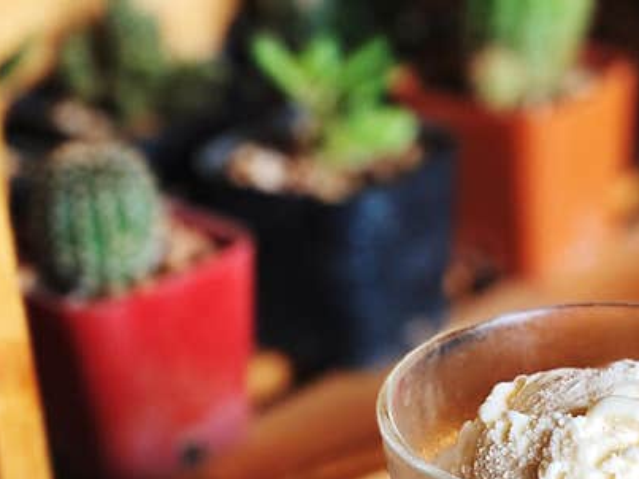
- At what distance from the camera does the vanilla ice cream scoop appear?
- Roughly 476 mm from the viewpoint.
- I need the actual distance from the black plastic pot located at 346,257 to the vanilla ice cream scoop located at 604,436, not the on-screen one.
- Around 235 mm, point to point.
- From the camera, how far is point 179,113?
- Roughly 743 mm.
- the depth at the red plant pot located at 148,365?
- I'd estimate 630 mm.
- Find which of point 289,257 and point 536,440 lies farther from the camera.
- Point 289,257, by depth.
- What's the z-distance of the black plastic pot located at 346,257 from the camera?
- 693 mm.
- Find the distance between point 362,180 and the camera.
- Around 707 mm.
